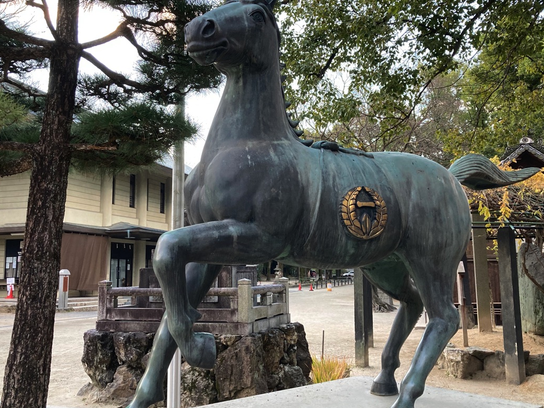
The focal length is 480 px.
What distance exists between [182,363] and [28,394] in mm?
3650

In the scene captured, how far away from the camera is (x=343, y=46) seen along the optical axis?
29.0ft

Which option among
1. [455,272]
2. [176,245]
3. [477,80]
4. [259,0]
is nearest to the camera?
[176,245]

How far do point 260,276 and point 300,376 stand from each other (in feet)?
99.5

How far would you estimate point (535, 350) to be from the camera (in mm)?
9892

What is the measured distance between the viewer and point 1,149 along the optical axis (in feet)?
14.6

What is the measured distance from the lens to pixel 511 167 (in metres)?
12.7

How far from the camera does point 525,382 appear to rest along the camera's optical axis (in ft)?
27.9

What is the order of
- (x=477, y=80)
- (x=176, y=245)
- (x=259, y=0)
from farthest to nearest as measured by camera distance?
(x=477, y=80)
(x=259, y=0)
(x=176, y=245)

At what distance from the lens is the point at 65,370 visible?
9.77 meters

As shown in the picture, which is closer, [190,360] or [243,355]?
[190,360]

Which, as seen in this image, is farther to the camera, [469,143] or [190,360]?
[469,143]

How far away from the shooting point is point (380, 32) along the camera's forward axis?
812 centimetres

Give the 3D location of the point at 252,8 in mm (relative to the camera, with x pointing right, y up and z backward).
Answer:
(-91, 900, -2220)

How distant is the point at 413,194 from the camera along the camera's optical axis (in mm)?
2542

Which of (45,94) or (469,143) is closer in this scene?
(45,94)

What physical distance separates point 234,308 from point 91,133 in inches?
168

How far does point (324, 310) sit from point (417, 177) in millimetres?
17519

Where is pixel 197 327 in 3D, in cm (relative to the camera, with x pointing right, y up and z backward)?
(-120, -200, -789)

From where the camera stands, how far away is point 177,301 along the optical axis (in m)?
1.95

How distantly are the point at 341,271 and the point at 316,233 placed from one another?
4835 cm

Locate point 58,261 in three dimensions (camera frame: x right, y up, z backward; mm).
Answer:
(-2089, -565, -4750)

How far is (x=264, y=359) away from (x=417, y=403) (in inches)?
211
